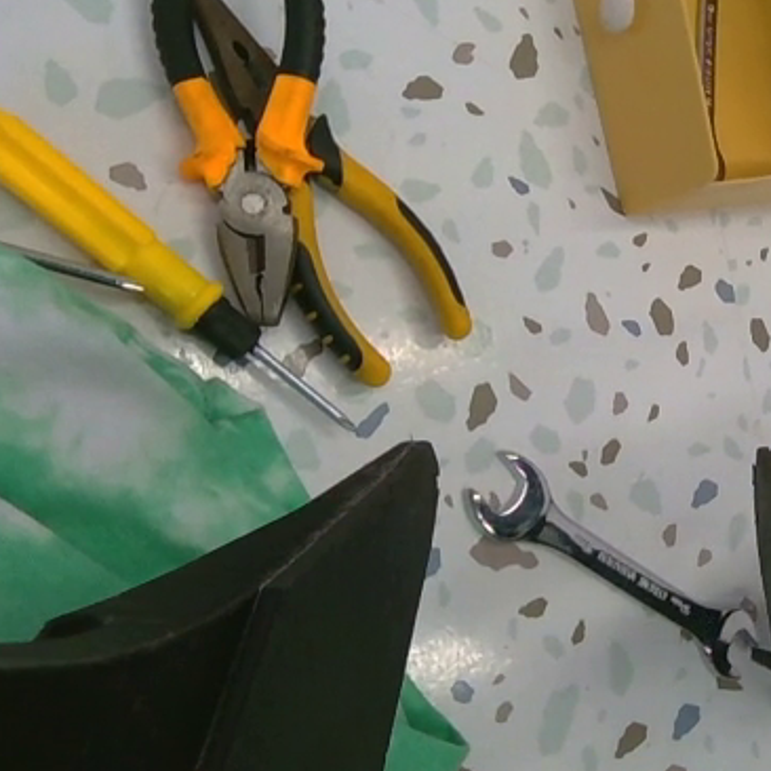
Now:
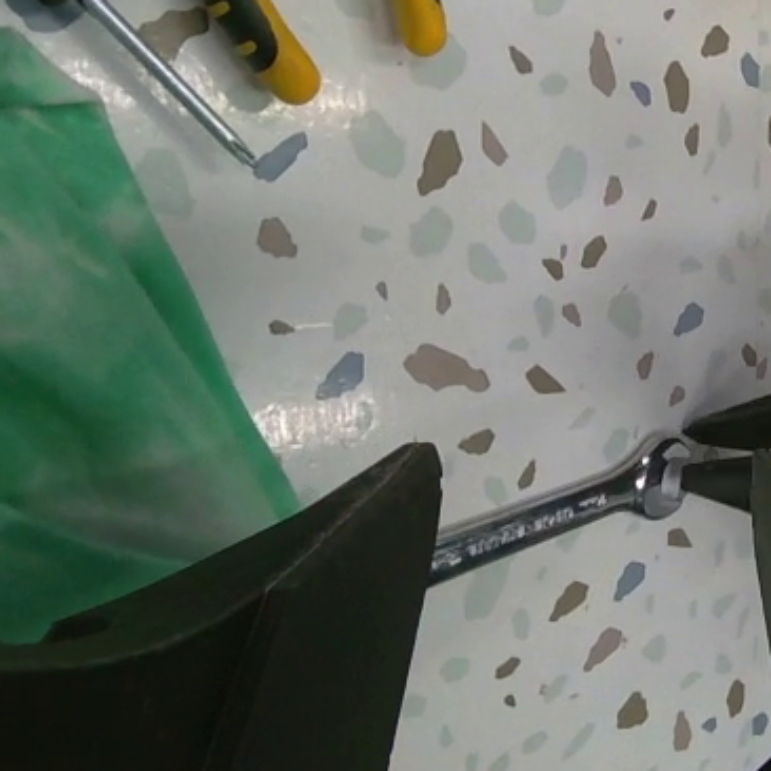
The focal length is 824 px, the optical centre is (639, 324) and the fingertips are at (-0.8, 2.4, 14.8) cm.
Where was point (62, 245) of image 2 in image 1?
[245, 495]
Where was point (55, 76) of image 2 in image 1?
[239, 398]
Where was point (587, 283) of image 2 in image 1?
[608, 476]
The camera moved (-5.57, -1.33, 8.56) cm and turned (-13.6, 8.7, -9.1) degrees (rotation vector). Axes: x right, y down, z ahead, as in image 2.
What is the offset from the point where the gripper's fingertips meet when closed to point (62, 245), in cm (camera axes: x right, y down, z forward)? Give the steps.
Same point in image 1: (245, 495)
Lens distortion: too large to triangulate
Depth: about 13.9 cm
Right of the camera: about -9.9 cm
Down from the camera: about -1.4 cm
Offset = (right, down, depth) - fingertips = (-9.9, -1.4, 13.9) - (-0.8, 2.4, 14.8) = (-9.1, -3.8, -0.9) cm
Between the fingers? no
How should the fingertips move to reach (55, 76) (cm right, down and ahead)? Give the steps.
Same point in image 1: (239, 398)
Lens distortion: small
Corrected for the turn = (239, 398) rotated by (13.6, -8.7, 9.1) degrees = (71, 117)
Shift in y = 117 - 76 = 41 px
Pixels from centre = 117 - 324 = -207 px
Depth = (focal length * move down - pixels from centre * move ahead) / shift = (824 * (-1.33) - (-207) * 8.56) / 41 = (-1095.92 - (-1771.92)) / 41 = 676 / 41 = 16.5 cm
Right of the camera: about -11.8 cm
Down from the camera: about -5.1 cm
Offset = (right, down, depth) - fingertips = (-11.8, -5.1, 16.5) - (-0.8, 2.4, 14.8) = (-11.0, -7.5, 1.7) cm
Between the fingers? no
